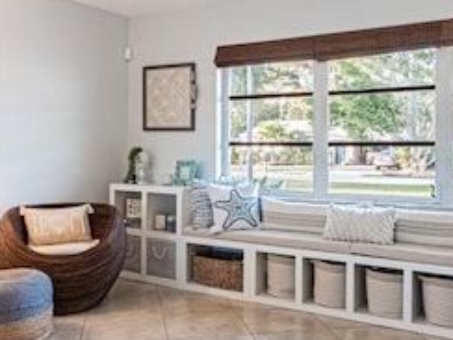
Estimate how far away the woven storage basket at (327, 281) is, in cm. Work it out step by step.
Edges: (329, 261), (329, 308)
Real size: about 34.0 cm
Size in pixels = 308 - 261 = 47 px
Focal length: about 520 px
Distance from the camera = focal length * real size / size in pixels = 520 * 34.0 / 47 = 376.2 cm
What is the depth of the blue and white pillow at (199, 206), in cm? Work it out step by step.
Edges: (199, 182), (201, 229)
Real size: about 40.0 cm
Size in pixels = sqrt((201 - 199)^2 + (229 - 182)^2) = 47 px
Distance from the camera = focal length * real size / size in pixels = 520 * 40.0 / 47 = 442.6 cm
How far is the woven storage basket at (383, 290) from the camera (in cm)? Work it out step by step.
Edges: (385, 269), (385, 318)
Real size: about 34.4 cm
Size in pixels = 318 - 269 = 49 px
Distance from the camera = focal length * real size / size in pixels = 520 * 34.4 / 49 = 365.1 cm
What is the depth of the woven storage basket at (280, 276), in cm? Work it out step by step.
Edges: (280, 254), (279, 298)
Real size: about 33.8 cm
Size in pixels = sqrt((280 - 279)^2 + (298 - 254)^2) = 44 px
Distance from the camera = focal length * real size / size in pixels = 520 * 33.8 / 44 = 399.5 cm
